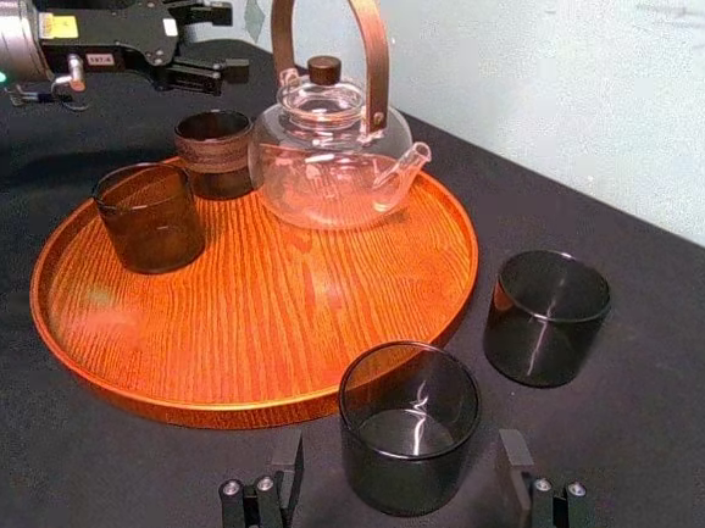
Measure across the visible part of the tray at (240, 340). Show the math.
True size ≈ 28.8 cm
Opposite edges: (36, 325), (471, 289)
Size in pixels = sqrt((471 - 36)^2 + (325 - 289)^2) = 436 px
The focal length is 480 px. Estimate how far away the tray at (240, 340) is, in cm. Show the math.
Depth = focal length * true size / size in pixels = 480 * 28.8 / 436 = 31.7 cm
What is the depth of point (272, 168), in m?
0.387
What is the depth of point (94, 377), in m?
0.273
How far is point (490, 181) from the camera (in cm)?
48.7
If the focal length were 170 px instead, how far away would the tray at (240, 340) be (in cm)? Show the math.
Depth = focal length * true size / size in pixels = 170 * 28.8 / 436 = 11.2 cm
